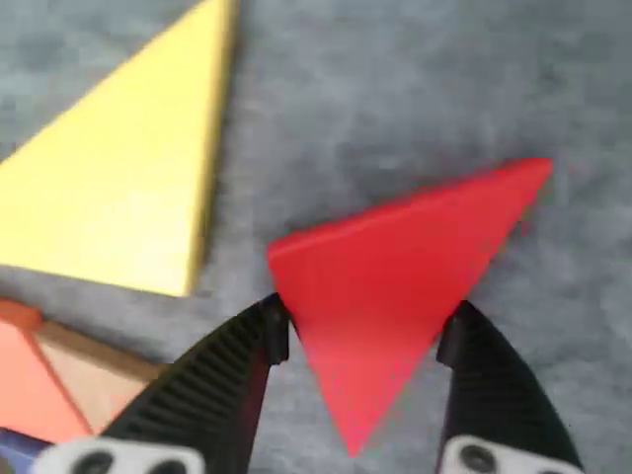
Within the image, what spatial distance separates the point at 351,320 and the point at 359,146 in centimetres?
4.4

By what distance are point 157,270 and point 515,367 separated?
0.283 feet

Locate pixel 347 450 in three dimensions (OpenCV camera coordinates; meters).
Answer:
(0.011, 0.067, 0.138)

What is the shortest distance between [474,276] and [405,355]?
28mm

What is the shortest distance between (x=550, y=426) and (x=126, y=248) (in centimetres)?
9.9

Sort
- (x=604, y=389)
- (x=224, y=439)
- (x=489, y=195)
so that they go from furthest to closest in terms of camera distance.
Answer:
(x=604, y=389) → (x=489, y=195) → (x=224, y=439)

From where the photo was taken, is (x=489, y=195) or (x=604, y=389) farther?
(x=604, y=389)

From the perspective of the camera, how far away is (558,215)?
10.8 cm

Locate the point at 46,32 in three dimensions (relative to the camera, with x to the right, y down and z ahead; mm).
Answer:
(-58, -44, 98)

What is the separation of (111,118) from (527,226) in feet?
0.334

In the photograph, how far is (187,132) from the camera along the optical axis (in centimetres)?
10.2

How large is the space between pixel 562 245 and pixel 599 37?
4.7cm

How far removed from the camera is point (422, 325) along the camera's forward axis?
11.5cm

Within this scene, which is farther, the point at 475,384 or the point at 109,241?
the point at 109,241

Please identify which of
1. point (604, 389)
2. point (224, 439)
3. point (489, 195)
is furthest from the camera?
point (604, 389)

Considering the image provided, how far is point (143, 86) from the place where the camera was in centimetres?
10.0

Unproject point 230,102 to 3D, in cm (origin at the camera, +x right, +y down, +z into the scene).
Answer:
(-1.9, -3.0, 10.4)

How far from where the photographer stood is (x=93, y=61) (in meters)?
0.100

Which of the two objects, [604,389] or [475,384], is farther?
[604,389]

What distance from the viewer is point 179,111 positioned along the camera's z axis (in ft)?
0.331

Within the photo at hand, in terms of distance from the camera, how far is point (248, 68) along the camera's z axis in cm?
10.1

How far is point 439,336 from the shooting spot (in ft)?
0.385

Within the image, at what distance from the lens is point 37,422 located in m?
0.131
